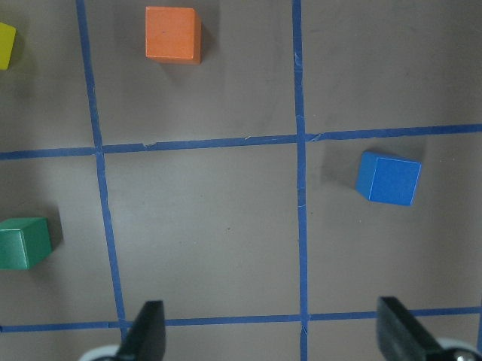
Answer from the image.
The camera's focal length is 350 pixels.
In this shot, the vertical image direction of the yellow block near (x=7, y=31) with respect to the green block near (x=25, y=244) is up.
In the image, the sideways direction away from the green block near (x=25, y=244) for the gripper is right.
On the horizontal axis of the image, the gripper is positioned relative to the yellow block near (x=7, y=31) on the right.
